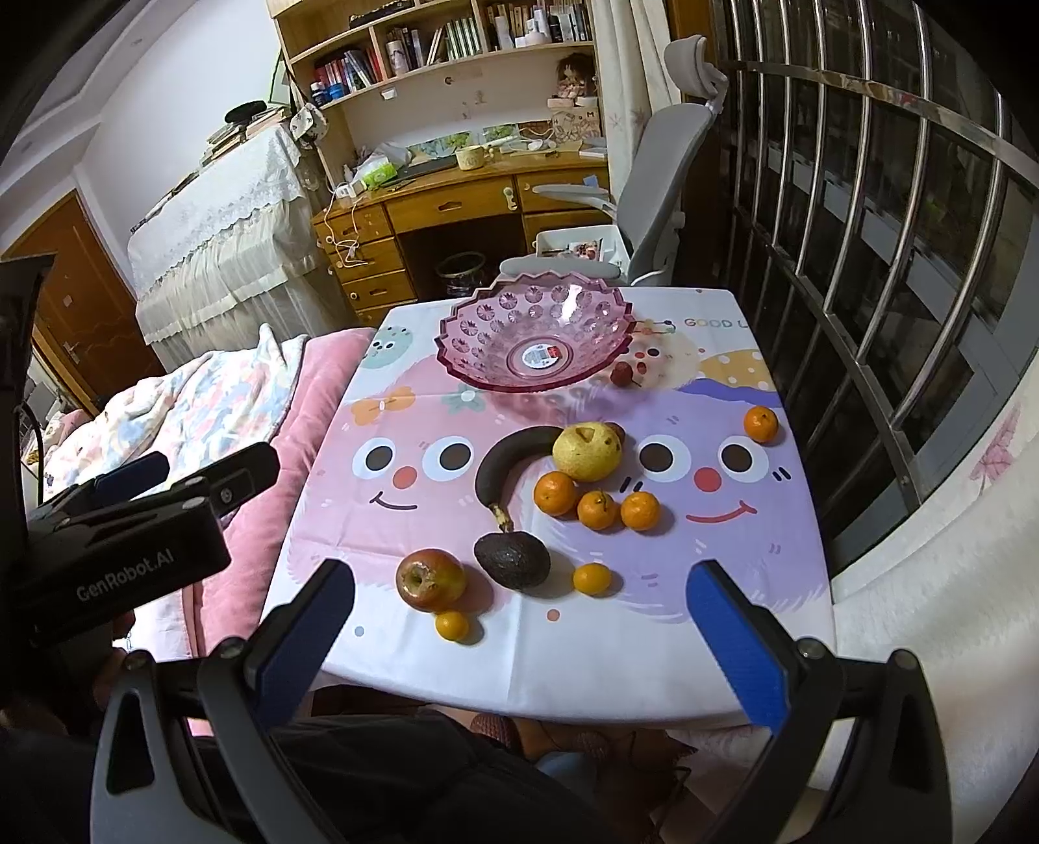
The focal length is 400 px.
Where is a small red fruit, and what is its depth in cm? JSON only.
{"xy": [621, 373], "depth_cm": 50.9}
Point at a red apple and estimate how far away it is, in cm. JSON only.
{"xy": [431, 579], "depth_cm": 35.0}
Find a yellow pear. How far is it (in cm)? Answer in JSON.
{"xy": [588, 450], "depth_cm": 40.3}
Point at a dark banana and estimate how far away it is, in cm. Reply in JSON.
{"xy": [503, 465], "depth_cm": 45.6}
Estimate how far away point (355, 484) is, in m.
0.504
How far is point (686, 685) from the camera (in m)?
0.297
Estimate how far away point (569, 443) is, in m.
0.411
